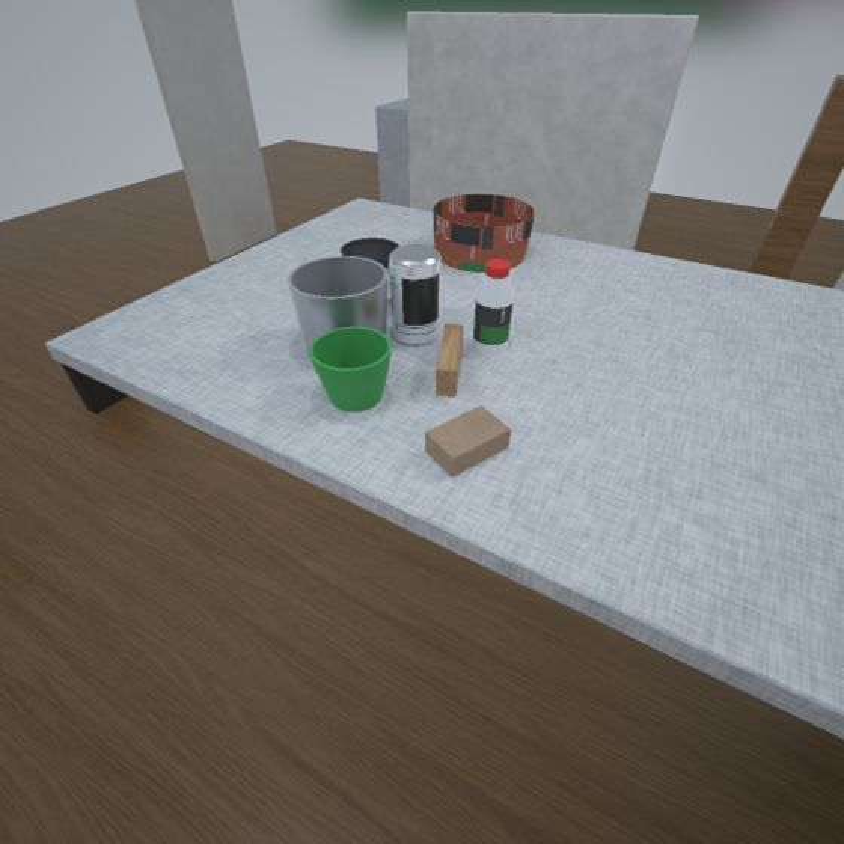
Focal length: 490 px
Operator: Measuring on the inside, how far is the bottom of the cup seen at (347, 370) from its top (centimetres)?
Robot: Roughly 6.7cm.
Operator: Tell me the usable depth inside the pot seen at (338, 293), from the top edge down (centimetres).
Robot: Roughly 9.9cm.
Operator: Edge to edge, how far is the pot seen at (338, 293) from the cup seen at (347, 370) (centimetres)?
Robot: Roughly 0.8cm.
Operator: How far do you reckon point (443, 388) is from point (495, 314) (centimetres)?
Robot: Roughly 12.5cm.
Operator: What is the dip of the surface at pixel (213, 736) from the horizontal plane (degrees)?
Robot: Roughly 0 deg.
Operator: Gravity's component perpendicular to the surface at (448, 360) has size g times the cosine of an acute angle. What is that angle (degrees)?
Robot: Roughly 0 deg.
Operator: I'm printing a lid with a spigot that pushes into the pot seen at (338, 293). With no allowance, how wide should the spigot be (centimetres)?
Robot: Roughly 11.7cm.
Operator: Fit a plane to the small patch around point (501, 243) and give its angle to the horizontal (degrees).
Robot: Roughly 87 deg.
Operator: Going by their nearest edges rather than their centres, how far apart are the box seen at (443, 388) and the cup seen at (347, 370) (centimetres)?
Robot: Roughly 5.5cm.
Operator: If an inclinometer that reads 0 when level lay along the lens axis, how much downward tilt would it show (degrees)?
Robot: Roughly 41 deg.
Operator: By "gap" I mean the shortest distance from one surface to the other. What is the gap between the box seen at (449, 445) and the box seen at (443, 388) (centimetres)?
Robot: Roughly 5.5cm.
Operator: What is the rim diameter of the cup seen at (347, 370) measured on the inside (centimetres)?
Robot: Roughly 8.5cm.
